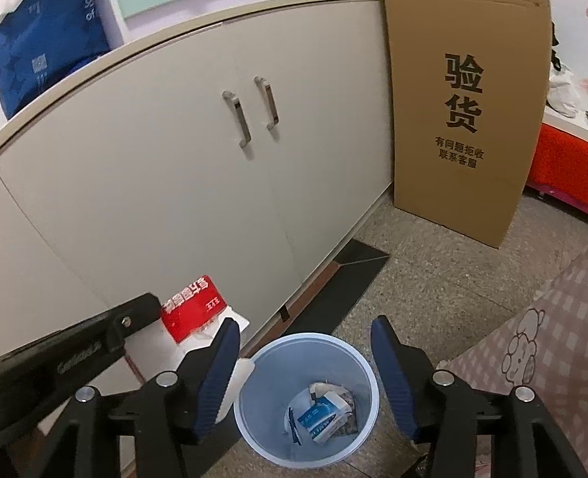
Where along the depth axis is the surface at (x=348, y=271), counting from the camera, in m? Somewhere near 0.902 metres.
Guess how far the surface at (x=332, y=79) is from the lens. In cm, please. 57.8 centimetres.
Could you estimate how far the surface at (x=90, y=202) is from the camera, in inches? Roughly 12.5 inches.
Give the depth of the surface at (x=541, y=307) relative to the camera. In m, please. Estimated at 0.191 metres.
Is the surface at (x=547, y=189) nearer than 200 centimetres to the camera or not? yes
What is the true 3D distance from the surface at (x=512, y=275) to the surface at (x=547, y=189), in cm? Close to 46.0 centimetres.
